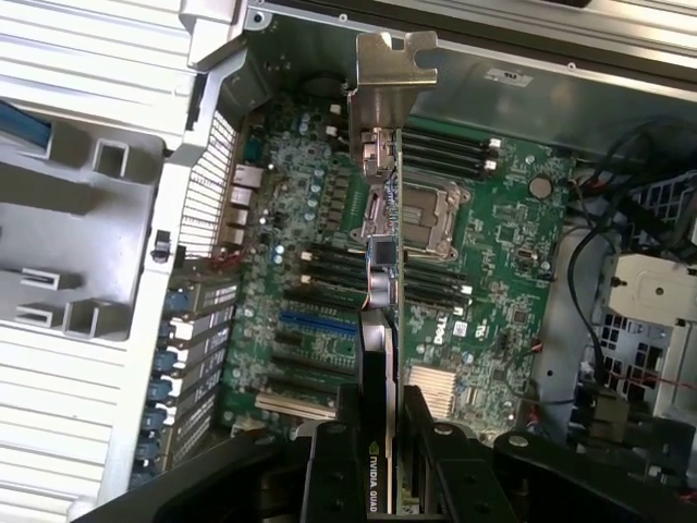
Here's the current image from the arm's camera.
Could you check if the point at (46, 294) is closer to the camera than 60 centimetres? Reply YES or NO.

YES.

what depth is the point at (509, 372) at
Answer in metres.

0.405 metres.

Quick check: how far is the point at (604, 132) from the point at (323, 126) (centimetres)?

Approximately 23.7 centimetres.

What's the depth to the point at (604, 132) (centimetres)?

The camera is 34.4 centimetres from the point at (604, 132).

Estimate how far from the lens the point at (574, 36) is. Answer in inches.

Somewhere near 16.4 inches.

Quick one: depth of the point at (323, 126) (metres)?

I'd say 0.398 metres.

